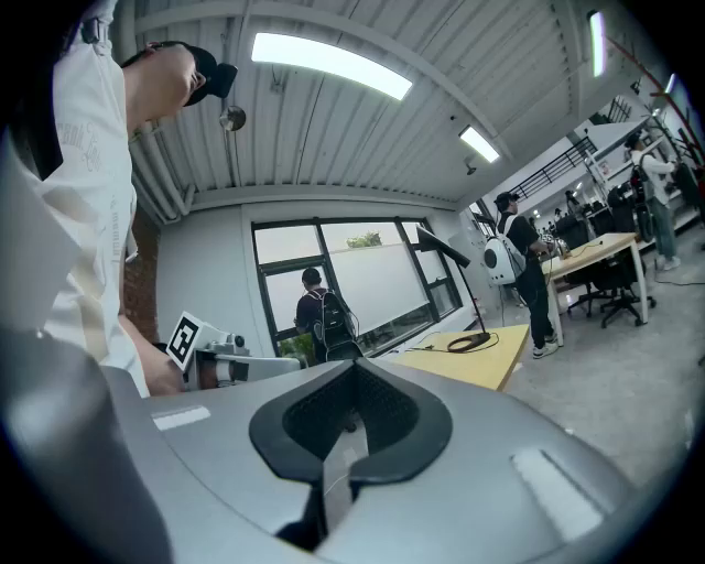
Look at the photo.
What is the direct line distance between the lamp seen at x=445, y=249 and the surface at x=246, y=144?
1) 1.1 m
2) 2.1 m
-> 2
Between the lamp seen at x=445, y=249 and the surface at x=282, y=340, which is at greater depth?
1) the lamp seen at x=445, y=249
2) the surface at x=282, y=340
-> 2
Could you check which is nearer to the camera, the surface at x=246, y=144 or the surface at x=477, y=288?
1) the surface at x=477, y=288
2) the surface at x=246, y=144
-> 2
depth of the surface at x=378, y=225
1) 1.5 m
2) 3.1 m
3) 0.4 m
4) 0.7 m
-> 2
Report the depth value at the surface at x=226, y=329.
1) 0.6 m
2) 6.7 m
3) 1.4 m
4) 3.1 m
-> 3
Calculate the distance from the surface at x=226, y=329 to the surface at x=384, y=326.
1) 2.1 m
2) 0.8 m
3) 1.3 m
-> 1
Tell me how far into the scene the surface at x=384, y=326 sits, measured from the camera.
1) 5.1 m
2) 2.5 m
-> 2
